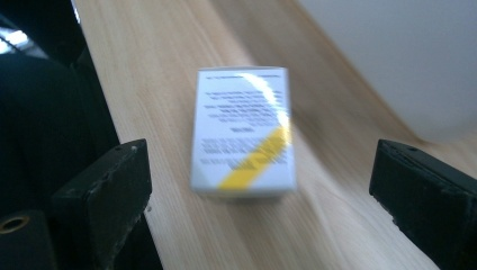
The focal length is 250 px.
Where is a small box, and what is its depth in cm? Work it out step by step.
Location: (242, 132)
Opposite edges: (192, 132), (289, 132)
Span in the image = 289 - 192 = 97 px
Physical span ≈ 4.5 cm
Distance = focal length × physical span / span in the image = 250 × 4.5 / 97 = 11.6 cm
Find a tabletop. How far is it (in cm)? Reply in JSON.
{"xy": [163, 72], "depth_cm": 18.3}
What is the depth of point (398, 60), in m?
0.171
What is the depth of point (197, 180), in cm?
11.0
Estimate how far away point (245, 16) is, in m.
0.195
